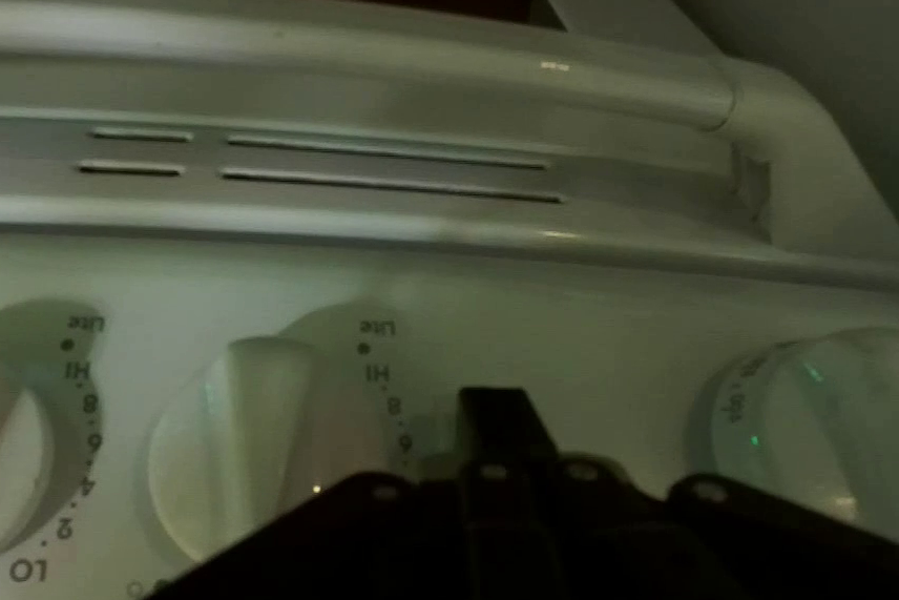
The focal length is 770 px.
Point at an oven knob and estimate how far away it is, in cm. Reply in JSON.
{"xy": [268, 429], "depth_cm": 15.1}
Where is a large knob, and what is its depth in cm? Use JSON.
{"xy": [842, 432], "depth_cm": 16.5}
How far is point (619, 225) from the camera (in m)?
0.236
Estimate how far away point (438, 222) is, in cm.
22.5
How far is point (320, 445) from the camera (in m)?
0.155
